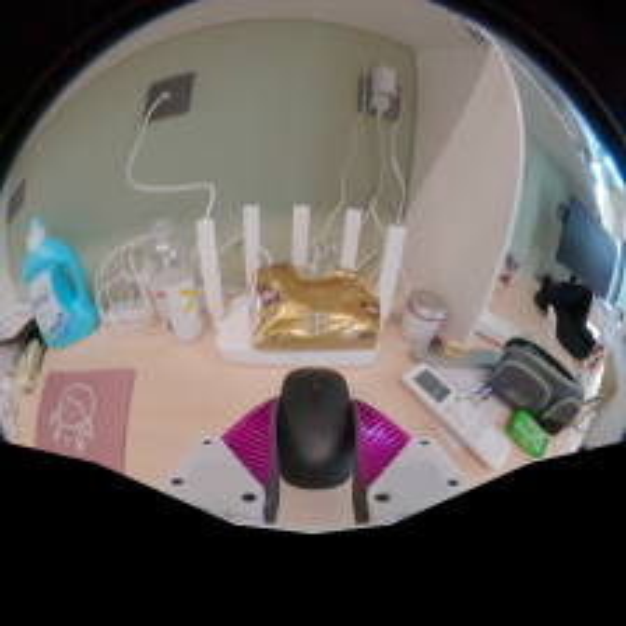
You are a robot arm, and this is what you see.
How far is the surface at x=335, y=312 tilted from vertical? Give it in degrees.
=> Approx. 34°
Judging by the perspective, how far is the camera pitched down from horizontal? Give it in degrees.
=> Approx. 36°
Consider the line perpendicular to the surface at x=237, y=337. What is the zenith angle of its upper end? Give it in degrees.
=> Approx. 3°
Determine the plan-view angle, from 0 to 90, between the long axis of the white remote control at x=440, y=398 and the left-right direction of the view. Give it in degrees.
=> Approx. 54°
